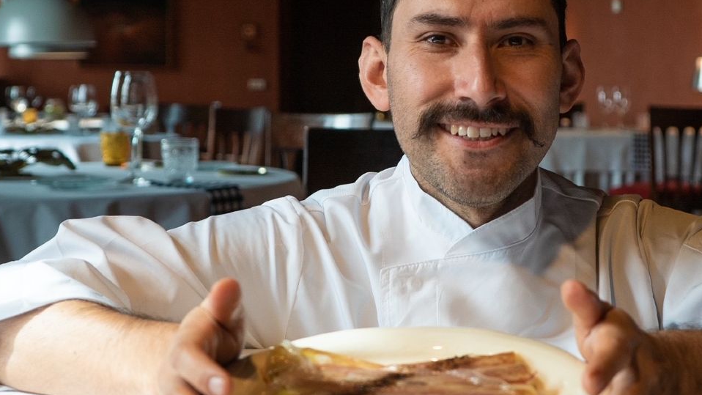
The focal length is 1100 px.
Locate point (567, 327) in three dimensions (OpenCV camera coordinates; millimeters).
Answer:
(248, 150, 1246)

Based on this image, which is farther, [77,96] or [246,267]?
[77,96]

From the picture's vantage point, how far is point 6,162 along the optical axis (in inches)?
128

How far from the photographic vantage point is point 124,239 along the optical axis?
1.16 meters

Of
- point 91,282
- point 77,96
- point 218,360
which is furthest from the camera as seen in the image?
point 77,96

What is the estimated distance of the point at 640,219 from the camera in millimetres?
1268

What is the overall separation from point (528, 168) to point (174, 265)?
390 mm

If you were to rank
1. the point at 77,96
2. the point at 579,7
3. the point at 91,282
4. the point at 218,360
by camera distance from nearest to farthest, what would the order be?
the point at 218,360, the point at 91,282, the point at 77,96, the point at 579,7

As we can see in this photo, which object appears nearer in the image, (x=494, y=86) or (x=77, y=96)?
(x=494, y=86)

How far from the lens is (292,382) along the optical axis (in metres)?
0.79

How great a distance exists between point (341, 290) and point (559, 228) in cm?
27

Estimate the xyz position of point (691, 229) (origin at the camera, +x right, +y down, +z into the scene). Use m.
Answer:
(0.39, 0.04, 1.22)

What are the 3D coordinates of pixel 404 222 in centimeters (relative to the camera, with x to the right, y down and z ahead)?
(6, 3, 130)

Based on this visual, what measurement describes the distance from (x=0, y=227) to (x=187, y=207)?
433mm

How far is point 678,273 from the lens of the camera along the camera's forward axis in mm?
1217

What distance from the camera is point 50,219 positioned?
8.74 ft

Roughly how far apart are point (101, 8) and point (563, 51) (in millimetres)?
12427

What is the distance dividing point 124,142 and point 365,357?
2907 mm

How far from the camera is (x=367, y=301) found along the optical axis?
4.24 ft

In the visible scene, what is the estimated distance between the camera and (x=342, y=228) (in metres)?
1.31

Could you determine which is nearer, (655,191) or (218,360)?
(218,360)

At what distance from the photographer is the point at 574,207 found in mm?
1297

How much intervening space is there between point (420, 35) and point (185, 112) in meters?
5.21
